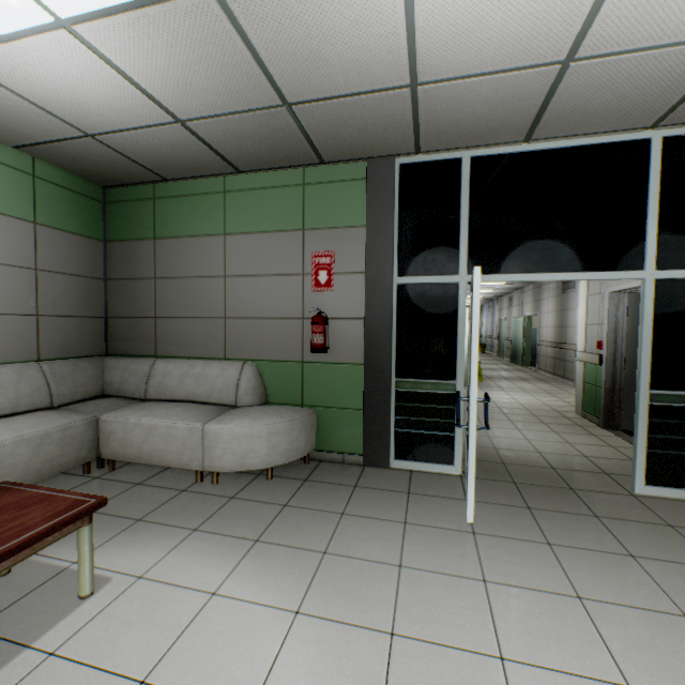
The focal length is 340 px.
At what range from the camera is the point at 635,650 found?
1621 millimetres

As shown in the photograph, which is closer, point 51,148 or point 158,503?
point 158,503

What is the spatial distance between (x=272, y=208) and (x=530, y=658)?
417 cm

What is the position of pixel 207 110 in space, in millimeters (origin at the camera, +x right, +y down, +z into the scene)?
(-1121, -1919, 2836)

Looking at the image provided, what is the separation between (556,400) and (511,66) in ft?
22.4

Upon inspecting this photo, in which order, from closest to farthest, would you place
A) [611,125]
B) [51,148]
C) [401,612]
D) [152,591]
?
[401,612] < [152,591] < [611,125] < [51,148]

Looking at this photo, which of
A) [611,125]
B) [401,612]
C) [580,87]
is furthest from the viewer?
[611,125]

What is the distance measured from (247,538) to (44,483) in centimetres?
231

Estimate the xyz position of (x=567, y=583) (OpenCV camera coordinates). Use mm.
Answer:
(1343, 1438, 2041)

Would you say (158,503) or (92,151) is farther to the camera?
(92,151)

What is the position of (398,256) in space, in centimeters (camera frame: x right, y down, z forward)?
(60, -92, 365)

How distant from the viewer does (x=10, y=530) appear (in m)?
1.63

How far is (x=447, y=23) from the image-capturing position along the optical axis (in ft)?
6.55

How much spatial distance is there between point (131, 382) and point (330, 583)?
11.2ft

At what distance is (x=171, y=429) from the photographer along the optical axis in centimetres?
329

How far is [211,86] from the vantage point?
2.54m

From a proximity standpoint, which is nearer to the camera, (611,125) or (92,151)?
(611,125)

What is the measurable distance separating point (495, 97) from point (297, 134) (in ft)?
5.52

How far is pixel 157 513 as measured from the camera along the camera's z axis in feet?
9.05

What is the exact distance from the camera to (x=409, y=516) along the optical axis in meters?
2.75

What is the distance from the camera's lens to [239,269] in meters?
4.07

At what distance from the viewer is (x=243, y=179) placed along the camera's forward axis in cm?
402

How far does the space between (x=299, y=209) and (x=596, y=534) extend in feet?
13.1
